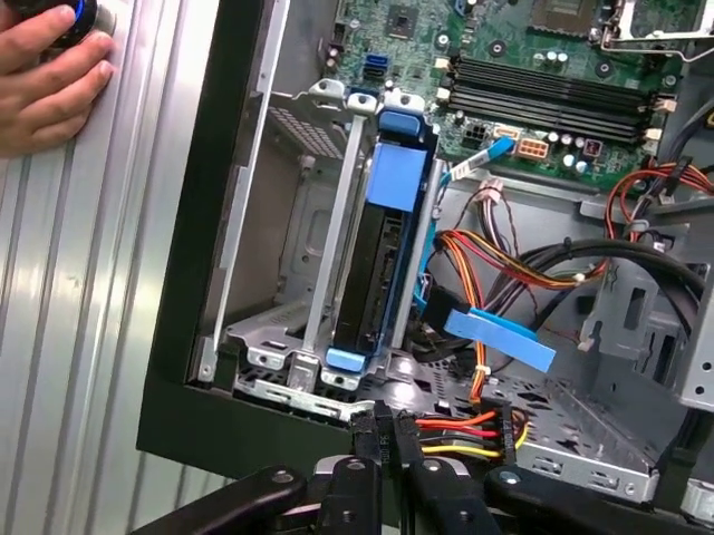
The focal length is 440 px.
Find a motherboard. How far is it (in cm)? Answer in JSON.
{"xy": [519, 69], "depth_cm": 30.8}
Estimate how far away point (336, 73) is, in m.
0.328
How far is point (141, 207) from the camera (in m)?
0.376
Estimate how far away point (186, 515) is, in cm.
9.0
